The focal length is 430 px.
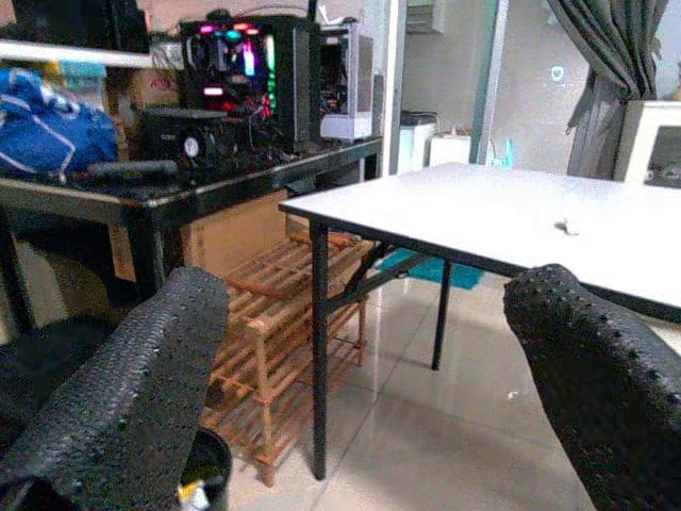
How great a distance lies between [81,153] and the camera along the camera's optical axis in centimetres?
100.3

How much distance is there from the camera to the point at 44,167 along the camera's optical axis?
3.213 ft

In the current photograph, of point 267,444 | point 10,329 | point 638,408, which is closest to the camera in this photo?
point 638,408

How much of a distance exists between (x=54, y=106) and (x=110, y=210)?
1.308 ft

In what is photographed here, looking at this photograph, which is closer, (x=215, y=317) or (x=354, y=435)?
(x=215, y=317)

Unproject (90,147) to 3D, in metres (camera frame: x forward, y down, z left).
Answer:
(1.025, -0.255, 0.604)

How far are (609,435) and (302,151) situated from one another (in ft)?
4.134

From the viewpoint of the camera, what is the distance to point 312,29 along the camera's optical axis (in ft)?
3.934

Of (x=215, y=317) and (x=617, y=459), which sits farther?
(x=215, y=317)

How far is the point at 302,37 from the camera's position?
1.174 meters

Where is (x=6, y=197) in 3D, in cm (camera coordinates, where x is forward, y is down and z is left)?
(98.9, -13.0, 77.9)

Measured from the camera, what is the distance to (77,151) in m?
0.993

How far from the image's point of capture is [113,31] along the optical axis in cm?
125.4

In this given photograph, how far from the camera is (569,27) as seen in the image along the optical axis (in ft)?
5.169

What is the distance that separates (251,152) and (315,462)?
0.831m

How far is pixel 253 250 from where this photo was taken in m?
1.172

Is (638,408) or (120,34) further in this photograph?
(120,34)

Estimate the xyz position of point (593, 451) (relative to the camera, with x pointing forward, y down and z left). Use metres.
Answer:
(0.074, 0.035, -0.044)

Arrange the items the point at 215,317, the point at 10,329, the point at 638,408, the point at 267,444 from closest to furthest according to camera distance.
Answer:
the point at 638,408 → the point at 215,317 → the point at 267,444 → the point at 10,329

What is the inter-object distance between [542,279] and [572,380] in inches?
0.90

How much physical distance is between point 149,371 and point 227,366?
3.069 feet

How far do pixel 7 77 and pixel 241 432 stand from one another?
1041 mm

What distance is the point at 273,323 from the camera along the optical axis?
84.0 cm
